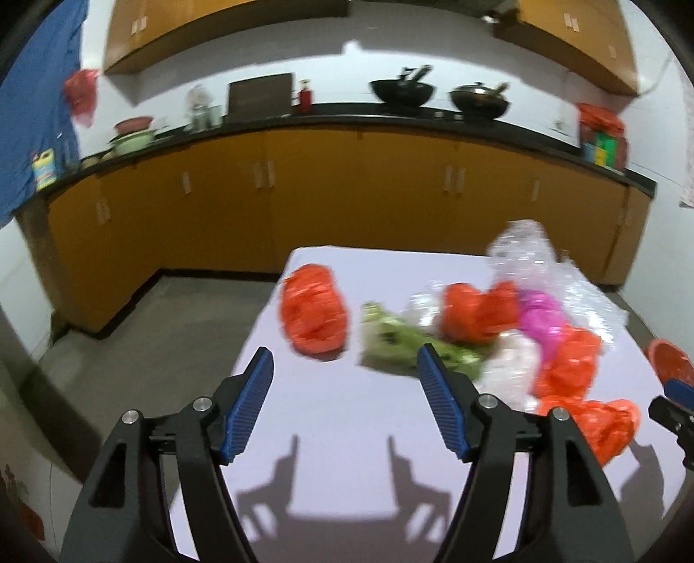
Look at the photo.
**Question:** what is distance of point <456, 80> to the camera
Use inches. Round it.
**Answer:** 44 inches

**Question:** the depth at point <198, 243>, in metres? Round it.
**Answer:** 1.20 metres

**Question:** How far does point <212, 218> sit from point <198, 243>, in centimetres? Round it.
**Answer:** 18 centimetres

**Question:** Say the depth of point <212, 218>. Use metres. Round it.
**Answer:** 1.12 metres

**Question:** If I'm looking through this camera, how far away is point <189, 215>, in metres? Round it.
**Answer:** 1.12 metres

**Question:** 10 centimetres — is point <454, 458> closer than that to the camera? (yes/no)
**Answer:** No

